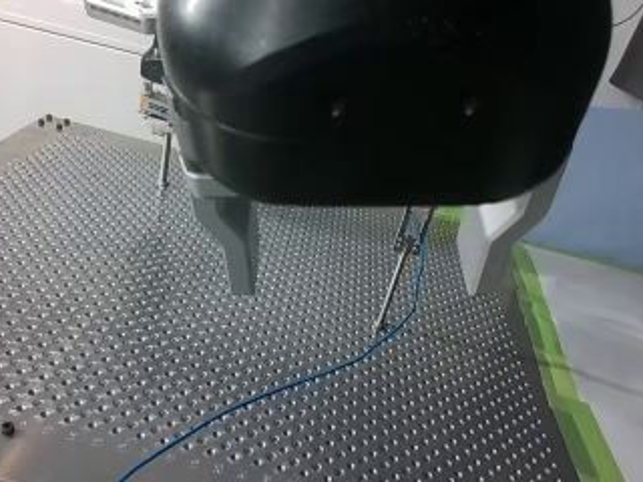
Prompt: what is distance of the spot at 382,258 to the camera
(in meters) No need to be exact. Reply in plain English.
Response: The depth of the spot at 382,258 is 0.89 meters.

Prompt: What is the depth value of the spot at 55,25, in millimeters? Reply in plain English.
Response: The spot at 55,25 sits 1437 millimeters from the camera.

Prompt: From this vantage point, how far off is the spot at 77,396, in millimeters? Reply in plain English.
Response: Measured from the camera, the spot at 77,396 is 521 millimeters away.

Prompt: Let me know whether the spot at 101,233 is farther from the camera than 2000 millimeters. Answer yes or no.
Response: no

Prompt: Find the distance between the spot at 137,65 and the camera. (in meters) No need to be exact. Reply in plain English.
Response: Measured from the camera, the spot at 137,65 is 1.46 meters away.

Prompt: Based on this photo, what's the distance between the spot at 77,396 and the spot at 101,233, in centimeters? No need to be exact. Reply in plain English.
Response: The distance from the spot at 77,396 to the spot at 101,233 is 29 centimeters.

